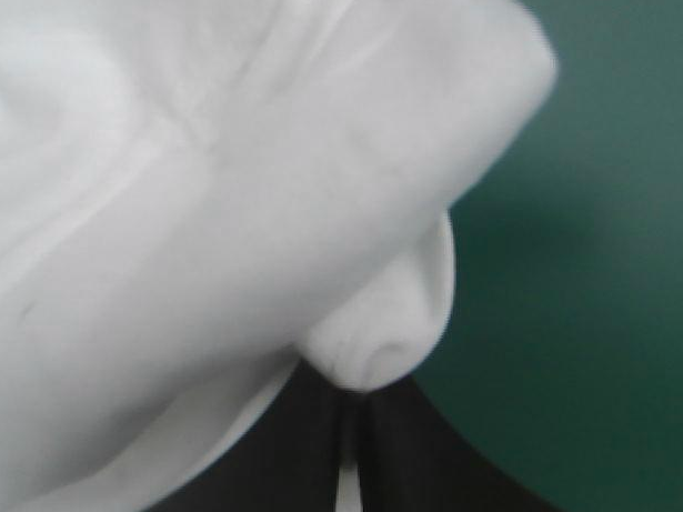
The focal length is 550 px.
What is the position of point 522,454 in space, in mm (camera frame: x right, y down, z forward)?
(47, 52, 147)

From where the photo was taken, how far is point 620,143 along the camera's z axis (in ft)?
0.364

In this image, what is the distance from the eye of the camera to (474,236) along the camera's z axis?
12.3cm

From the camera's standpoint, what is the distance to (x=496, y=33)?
10.5cm

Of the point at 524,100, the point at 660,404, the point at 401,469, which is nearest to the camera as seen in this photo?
the point at 401,469

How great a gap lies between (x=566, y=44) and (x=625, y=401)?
87 millimetres

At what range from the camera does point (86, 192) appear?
0.404 feet

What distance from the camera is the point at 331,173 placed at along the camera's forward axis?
111 millimetres

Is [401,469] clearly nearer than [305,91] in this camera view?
Yes

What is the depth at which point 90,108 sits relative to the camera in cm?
11.9

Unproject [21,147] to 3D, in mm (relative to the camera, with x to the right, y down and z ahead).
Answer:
(-71, -24, 121)

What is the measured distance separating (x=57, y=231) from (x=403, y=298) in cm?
7.9

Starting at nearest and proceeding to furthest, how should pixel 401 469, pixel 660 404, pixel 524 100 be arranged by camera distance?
pixel 401 469 < pixel 524 100 < pixel 660 404

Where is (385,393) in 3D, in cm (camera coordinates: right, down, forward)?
(0.7, 2.3, 9.3)

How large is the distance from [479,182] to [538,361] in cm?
4.8

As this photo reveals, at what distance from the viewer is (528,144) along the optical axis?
11.4 cm

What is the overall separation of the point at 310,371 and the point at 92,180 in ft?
0.218

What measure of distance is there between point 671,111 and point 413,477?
0.290ft

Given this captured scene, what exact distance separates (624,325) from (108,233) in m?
0.120

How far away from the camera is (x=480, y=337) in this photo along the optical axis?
133 millimetres

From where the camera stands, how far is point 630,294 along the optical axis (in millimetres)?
126

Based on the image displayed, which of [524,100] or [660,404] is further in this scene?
[660,404]
